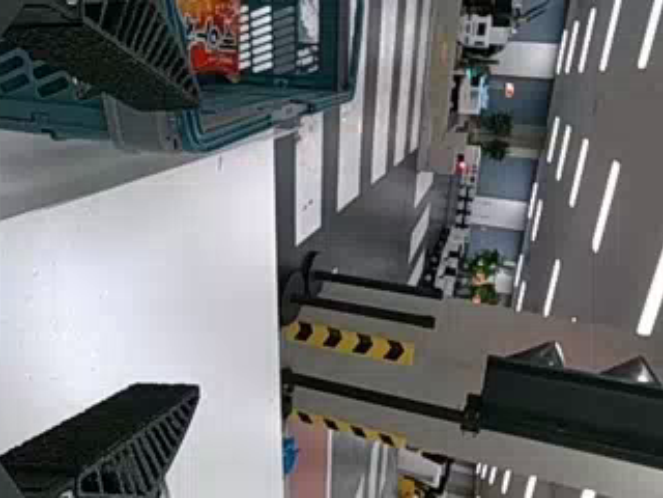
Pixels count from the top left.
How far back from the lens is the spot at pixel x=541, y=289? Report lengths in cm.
930 cm

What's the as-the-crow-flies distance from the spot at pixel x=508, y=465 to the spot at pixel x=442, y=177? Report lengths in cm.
814 cm

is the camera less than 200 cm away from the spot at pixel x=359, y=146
no

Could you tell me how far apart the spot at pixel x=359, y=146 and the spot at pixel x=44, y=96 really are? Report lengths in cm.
353 cm

